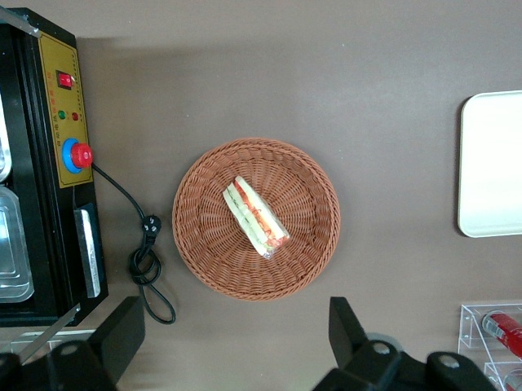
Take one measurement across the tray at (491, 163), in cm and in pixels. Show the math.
True size ~ 26.6 cm
Edge pixels: (489, 93), (489, 236)
Size in the image = 236 - 93 = 143 px
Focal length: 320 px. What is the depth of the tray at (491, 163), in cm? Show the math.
Distance from the camera = focal length * true size / size in the image = 320 * 26.6 / 143 = 59.5 cm
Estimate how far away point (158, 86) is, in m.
0.565
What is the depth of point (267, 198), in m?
0.582
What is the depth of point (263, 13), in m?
0.542
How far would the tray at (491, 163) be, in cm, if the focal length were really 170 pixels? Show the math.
Distance from the camera = focal length * true size / size in the image = 170 * 26.6 / 143 = 31.6 cm
